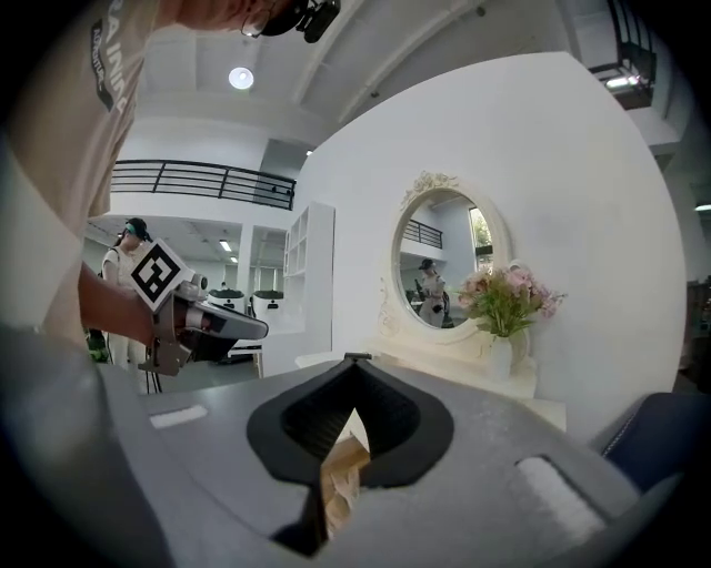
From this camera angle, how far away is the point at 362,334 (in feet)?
3.328

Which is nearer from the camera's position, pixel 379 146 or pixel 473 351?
pixel 473 351

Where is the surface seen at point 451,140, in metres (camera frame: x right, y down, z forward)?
(0.403, -0.592, 0.538)

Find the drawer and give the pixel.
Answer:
[342,468]

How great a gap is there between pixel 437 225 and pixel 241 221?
125.25 inches

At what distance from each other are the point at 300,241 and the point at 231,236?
293.0 centimetres

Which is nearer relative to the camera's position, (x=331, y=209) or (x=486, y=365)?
(x=486, y=365)

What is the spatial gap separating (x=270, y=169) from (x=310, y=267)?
3542 millimetres

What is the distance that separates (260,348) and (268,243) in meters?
3.247

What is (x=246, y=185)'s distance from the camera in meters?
2.630

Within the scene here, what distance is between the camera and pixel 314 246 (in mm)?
1357

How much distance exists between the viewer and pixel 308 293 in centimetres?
130.3

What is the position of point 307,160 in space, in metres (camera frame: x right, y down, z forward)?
(-0.905, -2.184, 2.649)

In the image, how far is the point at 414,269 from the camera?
0.743 metres

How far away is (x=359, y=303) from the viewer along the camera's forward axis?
106.5 cm

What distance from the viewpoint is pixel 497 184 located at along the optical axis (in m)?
0.421

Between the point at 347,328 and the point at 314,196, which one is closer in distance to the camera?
the point at 347,328

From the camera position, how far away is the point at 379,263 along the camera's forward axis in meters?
0.923
